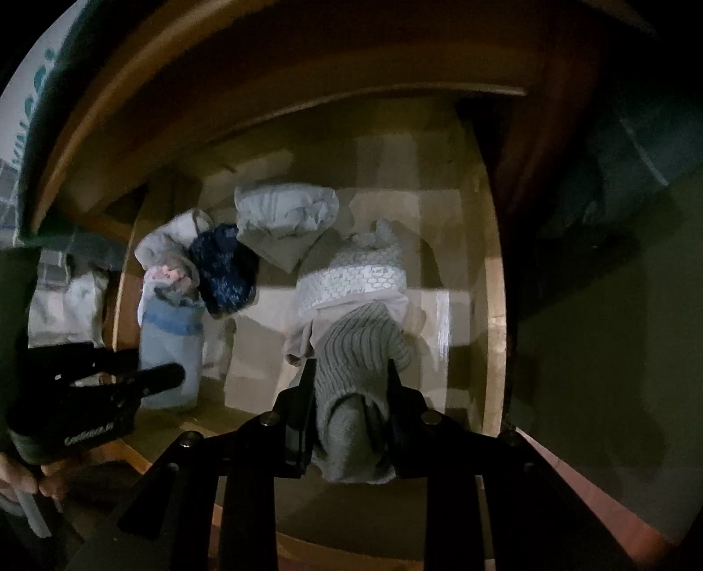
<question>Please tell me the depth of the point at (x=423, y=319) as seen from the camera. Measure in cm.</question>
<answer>19.8 cm</answer>
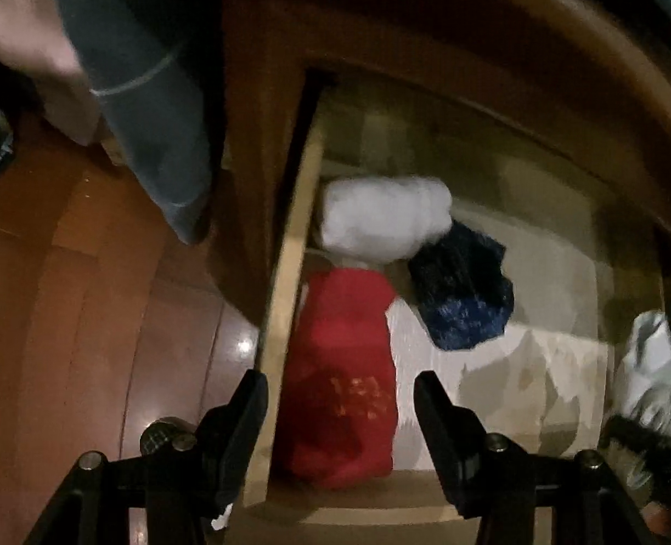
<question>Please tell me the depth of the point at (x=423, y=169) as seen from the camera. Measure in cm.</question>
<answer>26.3 cm</answer>
